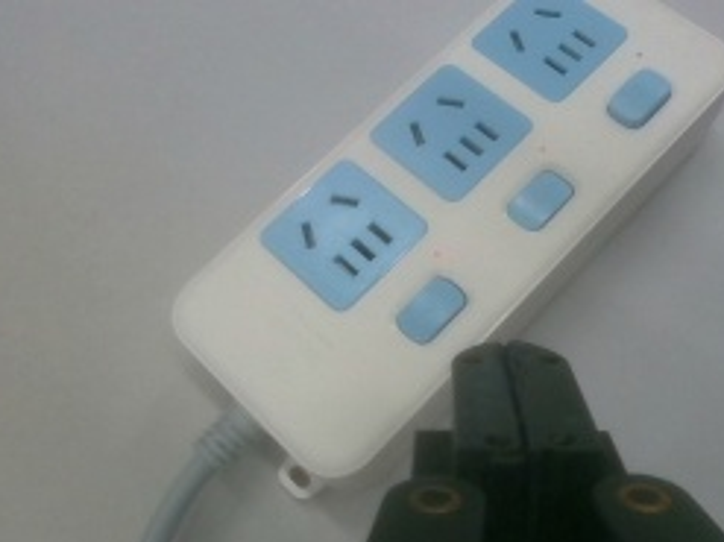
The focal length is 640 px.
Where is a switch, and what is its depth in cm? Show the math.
Position in the image: (432, 309)
Edge pixels: (406, 336), (456, 286)
Size in the image = √((456 - 406)² + (336 - 286)²) = 71 px
True size ≈ 1.8 cm
Distance = focal length × true size / size in the image = 640 × 1.8 / 71 = 16.2 cm
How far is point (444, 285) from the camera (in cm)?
16.5
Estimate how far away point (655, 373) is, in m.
0.183
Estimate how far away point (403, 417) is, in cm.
15.6
